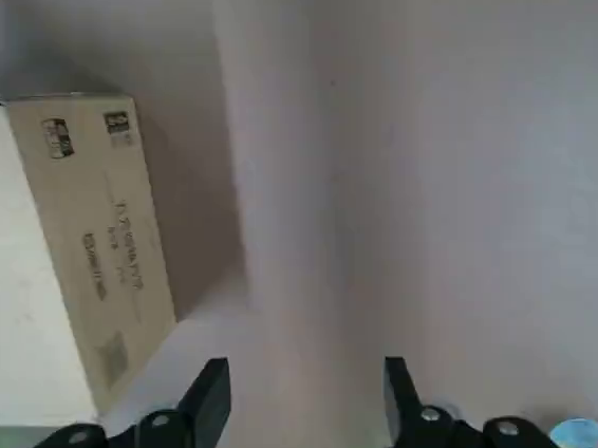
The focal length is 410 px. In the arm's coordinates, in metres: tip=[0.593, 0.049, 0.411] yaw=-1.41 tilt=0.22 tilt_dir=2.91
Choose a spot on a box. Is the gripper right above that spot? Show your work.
Box: at (77, 246)
Where the gripper would land: (352, 172)
Offset right in the image ≈ -0.277 m
Offset up in the image ≈ -0.048 m
Image right, in the arm's axes = (cos(yaw), sin(yaw)) = (cos(-1.41), sin(-1.41)) = (0.160, -0.987)
Image up, in the arm's axes = (-sin(yaw), cos(yaw)) = (0.987, 0.160)
Move = offset right × image right + offset up × image up = -0.277 × (0.160, -0.987) + (-0.048) × (0.987, 0.160) = (-0.092, 0.266) m
Goal = tip + move = (0.593, 0.049) + (-0.092, 0.266) = (0.501, 0.315) m
Distance to move = √((-0.092)² + 0.266²) = 0.281 m
Lined up (within 0.02 m)? 0.281 ≥ 0.02, so no
